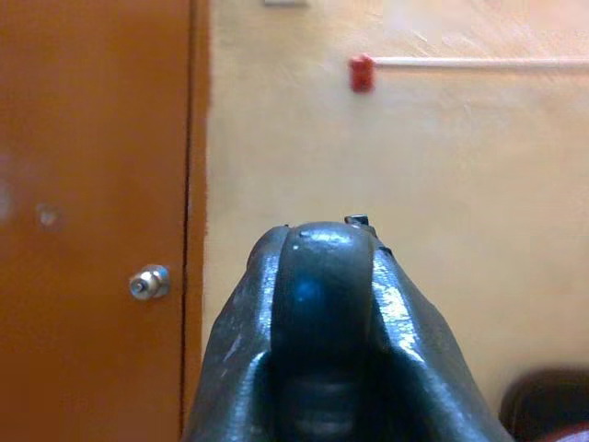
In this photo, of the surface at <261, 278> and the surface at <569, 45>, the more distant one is the surface at <569, 45>.
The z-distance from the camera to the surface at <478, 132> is 60 centimetres.
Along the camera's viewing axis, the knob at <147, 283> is 62 centimetres out.
